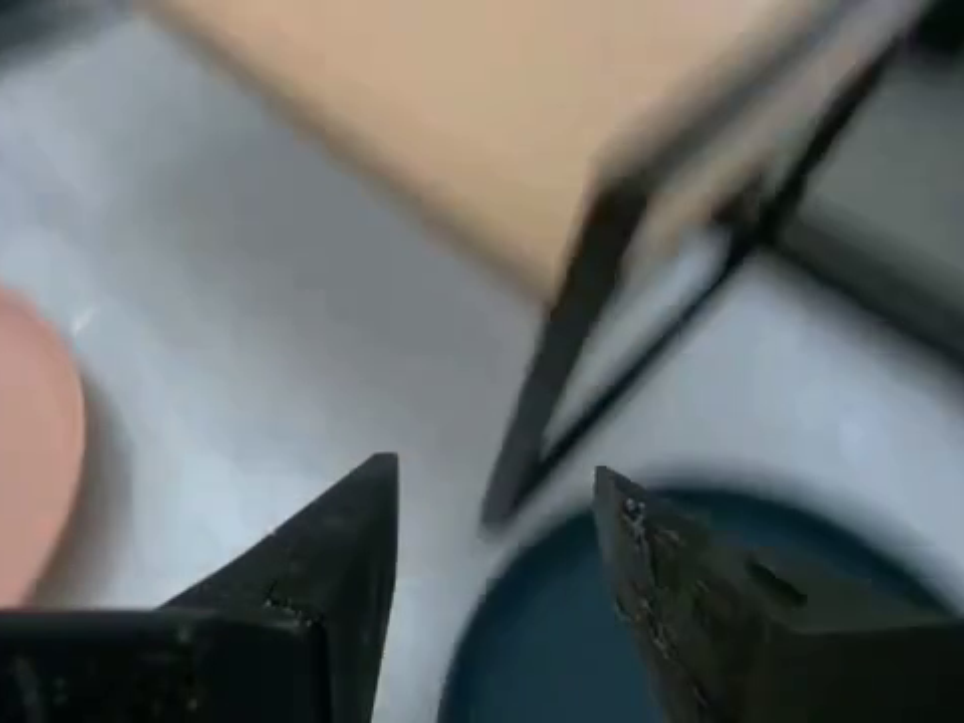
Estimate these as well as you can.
Question: How far is the dark teal plate at (553, 633) from where the fingertips are?
A) 2.9 cm
B) 8.4 cm
C) 4.9 cm
D) 14.3 cm
Answer: D

